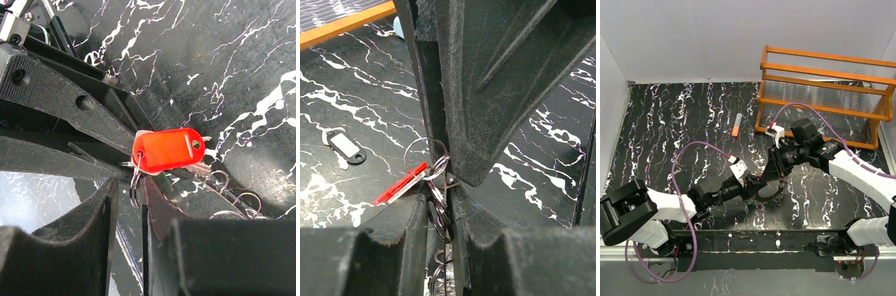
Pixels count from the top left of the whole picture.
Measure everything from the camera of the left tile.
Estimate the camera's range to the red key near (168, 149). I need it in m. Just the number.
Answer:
0.154
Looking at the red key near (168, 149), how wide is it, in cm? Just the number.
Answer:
2.3
